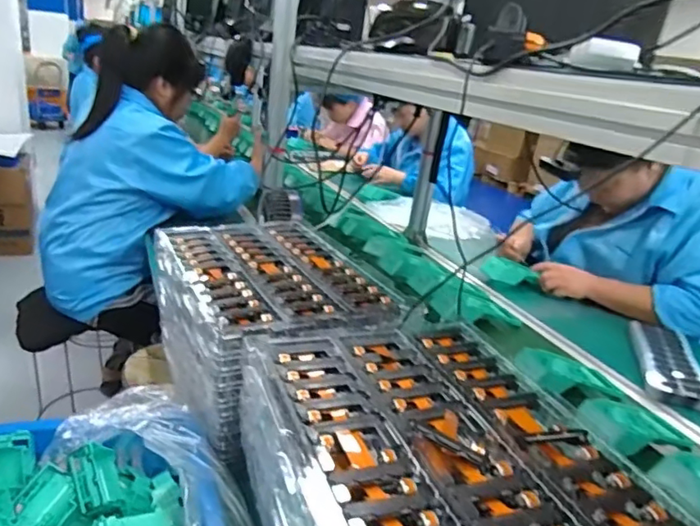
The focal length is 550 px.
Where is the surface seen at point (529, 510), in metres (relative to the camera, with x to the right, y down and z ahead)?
(0.128, 0.182, 0.401)

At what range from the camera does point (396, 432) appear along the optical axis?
0.465 metres

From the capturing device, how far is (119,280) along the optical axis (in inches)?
59.38

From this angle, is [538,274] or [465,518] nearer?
[465,518]

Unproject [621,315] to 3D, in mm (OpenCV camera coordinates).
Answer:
(635, 132, 1368)

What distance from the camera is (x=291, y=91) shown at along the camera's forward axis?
136.2cm

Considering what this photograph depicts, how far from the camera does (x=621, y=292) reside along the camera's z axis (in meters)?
1.370

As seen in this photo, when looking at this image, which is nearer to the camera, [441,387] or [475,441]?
[475,441]

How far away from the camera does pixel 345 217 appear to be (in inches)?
65.53

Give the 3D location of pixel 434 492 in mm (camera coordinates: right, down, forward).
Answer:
(60, 171, 401)

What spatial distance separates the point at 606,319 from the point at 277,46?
1029mm

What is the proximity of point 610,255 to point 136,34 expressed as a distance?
1.394 meters

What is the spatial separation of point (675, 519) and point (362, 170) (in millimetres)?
2017

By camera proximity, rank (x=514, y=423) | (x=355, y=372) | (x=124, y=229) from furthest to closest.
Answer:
(x=124, y=229)
(x=355, y=372)
(x=514, y=423)

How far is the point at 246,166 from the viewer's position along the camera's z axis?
1.720 m

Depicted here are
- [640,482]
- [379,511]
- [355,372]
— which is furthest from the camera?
[355,372]

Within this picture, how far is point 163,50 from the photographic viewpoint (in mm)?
1564

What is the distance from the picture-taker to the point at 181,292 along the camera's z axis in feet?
2.345

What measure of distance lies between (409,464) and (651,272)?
116.9 cm

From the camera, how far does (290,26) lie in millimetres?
1335

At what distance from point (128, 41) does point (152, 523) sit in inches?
54.24

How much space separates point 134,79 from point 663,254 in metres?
1.454

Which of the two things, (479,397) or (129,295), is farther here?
(129,295)
